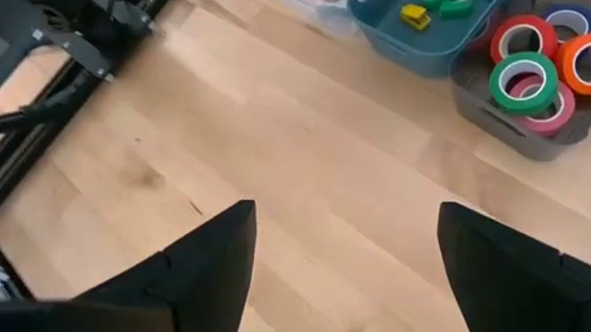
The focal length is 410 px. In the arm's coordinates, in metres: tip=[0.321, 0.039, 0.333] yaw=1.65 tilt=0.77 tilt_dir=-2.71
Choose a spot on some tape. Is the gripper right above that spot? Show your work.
Tape: at (522, 63)
Spot straight below the gripper: (431, 278)
Gap right in the image: about 0.111 m
Gap up in the image: about 0.204 m
Image right, in the arm's axes = (cos(yaw), sin(yaw)) = (cos(1.65), sin(1.65)) = (-0.079, 0.997)
Image up, in the arm's axes = (-sin(yaw), cos(yaw)) = (-0.997, -0.079)
Move = gap right * image right + gap up * image up = 0.111 * (-0.079, 0.997) + 0.204 * (-0.997, -0.079) = (-0.212, 0.095) m
Goal = tip + move = (0.321, 0.039) + (-0.212, 0.095) = (0.109, 0.134) m
Distance to move = sqrt((-0.212)^2 + 0.095^2) = 0.232 m
Lined up (within 0.02 m)? 0.232 >= 0.02, so no
